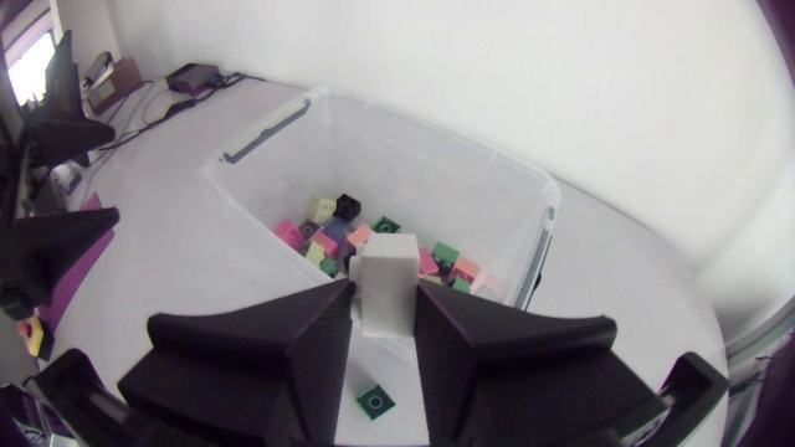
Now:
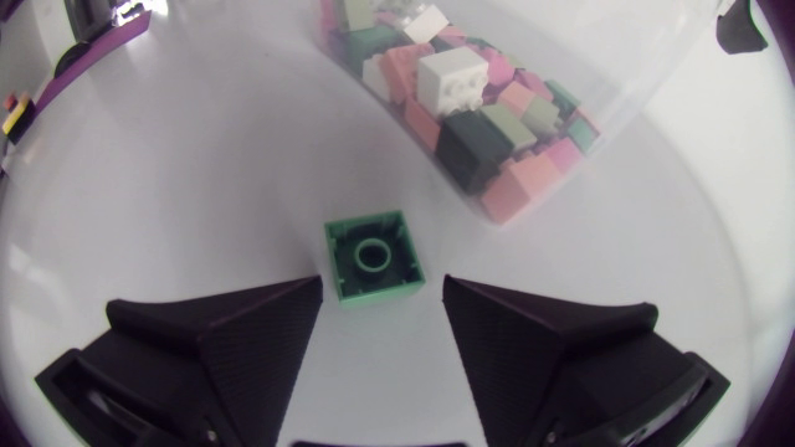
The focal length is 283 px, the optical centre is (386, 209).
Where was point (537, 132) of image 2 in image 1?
hidden
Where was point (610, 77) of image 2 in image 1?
[497, 144]
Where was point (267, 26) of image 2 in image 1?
[231, 243]
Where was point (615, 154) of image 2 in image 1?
[498, 254]
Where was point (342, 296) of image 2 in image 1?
[371, 420]
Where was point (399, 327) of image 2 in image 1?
[395, 417]
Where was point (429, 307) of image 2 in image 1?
[403, 406]
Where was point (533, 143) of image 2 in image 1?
hidden
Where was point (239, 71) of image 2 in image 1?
[244, 305]
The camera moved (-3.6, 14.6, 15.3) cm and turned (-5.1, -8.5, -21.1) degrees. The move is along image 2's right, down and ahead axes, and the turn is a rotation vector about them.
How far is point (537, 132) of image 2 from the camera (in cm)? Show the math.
Match in image 1: hidden, so can't triangulate
Depth: about 13.6 cm
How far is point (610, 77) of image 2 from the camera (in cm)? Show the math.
Match in image 1: (497, 144)
Lens distortion: too large to triangulate
Depth: about 31.5 cm
